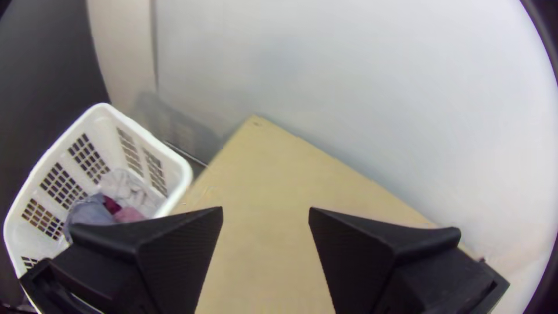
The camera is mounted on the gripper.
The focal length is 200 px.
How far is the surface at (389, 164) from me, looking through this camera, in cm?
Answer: 44.5 cm
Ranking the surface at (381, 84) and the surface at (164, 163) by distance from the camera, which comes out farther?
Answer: the surface at (164, 163)
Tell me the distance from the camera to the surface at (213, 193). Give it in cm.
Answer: 36.5 cm
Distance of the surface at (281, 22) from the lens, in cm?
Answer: 32.8 cm
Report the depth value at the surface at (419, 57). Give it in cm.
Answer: 25.2 cm
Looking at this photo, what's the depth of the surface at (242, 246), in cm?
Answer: 32.1 cm
